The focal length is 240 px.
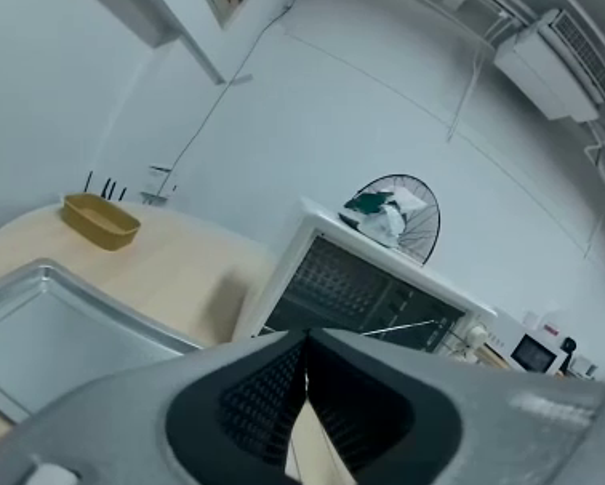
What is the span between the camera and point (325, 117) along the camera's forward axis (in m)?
1.690

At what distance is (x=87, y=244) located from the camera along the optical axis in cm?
38.7

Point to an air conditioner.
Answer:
[554, 79]

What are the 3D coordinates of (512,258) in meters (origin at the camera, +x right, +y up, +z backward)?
(2.092, -0.218, -1.973)

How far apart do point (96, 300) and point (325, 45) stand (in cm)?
215.5

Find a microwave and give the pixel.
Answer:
(536, 354)

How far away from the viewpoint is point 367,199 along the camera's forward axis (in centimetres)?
47.7

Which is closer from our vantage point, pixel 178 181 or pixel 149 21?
pixel 149 21

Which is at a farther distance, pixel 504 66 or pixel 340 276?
pixel 504 66

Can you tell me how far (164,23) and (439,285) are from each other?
1.593 m

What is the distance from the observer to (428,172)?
1.787 m

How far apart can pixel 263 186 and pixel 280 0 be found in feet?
5.143

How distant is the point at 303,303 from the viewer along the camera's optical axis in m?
0.615

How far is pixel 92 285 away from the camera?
0.983 ft

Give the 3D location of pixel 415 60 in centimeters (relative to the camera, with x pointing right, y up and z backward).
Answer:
(96.1, 152.0, -158.2)

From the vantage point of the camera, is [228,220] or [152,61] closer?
[152,61]

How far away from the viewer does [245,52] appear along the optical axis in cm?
149.4

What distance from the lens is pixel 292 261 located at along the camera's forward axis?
13.05 inches

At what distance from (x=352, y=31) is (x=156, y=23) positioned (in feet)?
4.998
